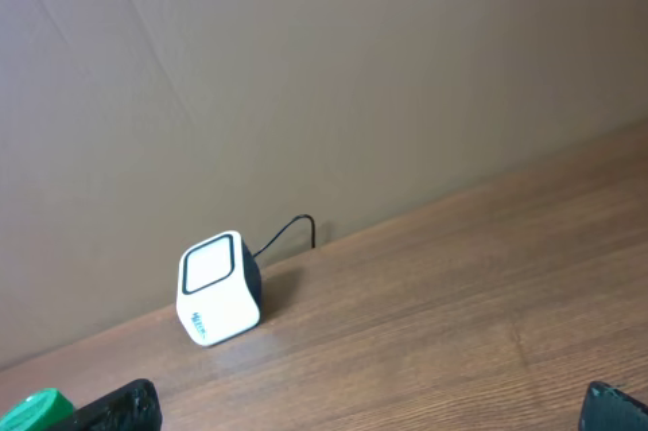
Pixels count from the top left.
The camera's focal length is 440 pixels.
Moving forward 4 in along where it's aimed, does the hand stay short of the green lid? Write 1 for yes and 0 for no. 1
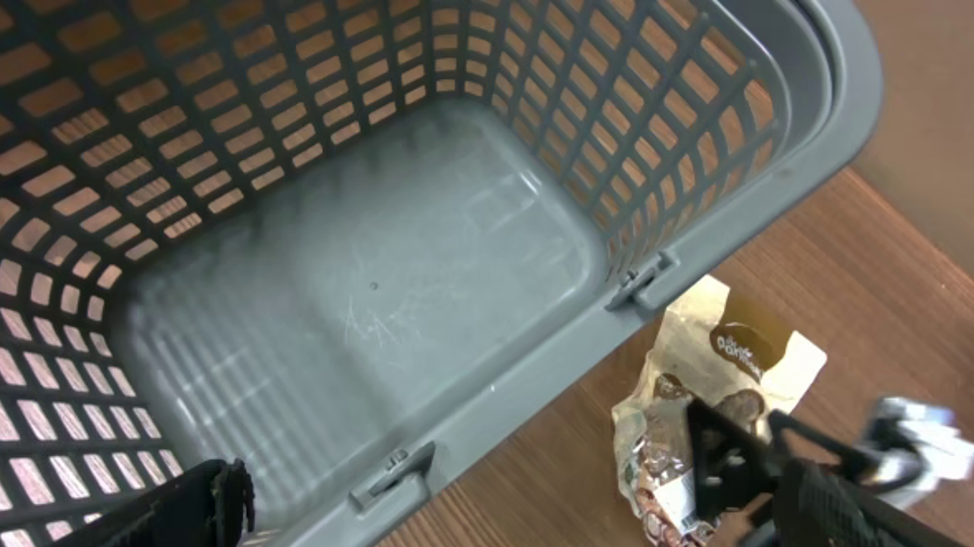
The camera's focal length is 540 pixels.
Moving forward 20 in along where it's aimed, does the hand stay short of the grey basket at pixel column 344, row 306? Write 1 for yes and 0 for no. 0
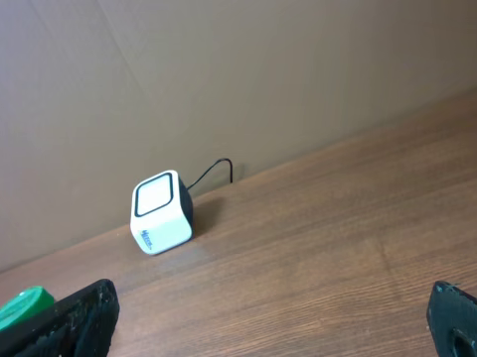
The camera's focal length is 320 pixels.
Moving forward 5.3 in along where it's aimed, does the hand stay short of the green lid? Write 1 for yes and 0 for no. 1
